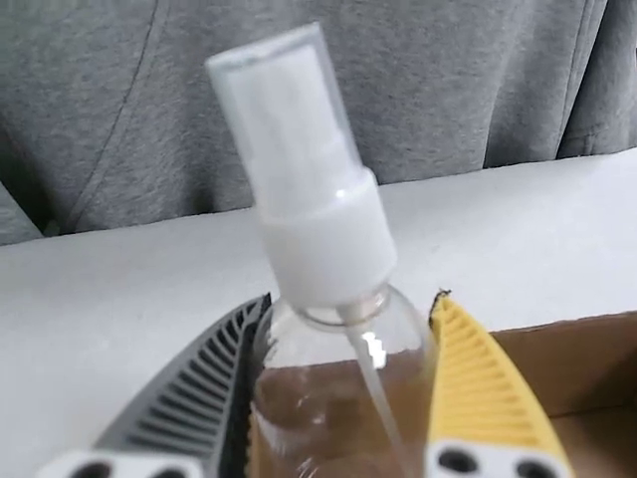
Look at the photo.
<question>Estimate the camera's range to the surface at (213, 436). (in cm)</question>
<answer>Looks like 8.3 cm.</answer>
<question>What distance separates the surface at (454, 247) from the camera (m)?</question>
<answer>It's about 0.271 m away.</answer>
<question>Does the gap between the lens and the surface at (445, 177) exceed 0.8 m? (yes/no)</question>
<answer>no</answer>
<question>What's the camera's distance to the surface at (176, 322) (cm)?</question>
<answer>22.7 cm.</answer>
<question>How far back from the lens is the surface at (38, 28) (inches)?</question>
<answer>8.6 in, roughly.</answer>
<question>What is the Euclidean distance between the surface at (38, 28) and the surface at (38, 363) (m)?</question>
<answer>approx 0.161 m</answer>
